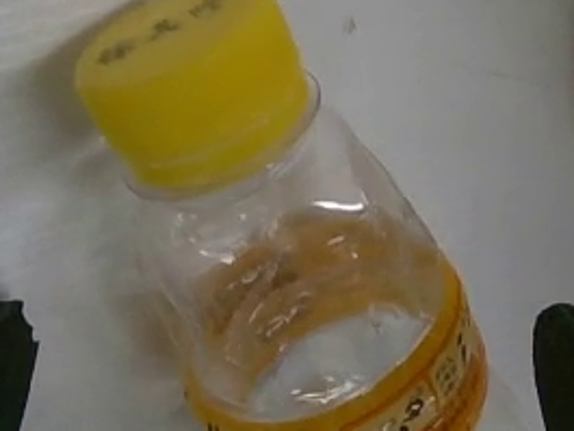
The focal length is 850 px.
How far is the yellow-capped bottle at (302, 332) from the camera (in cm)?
14.9
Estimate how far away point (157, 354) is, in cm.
17.2
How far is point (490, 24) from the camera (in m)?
0.192
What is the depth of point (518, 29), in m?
0.198
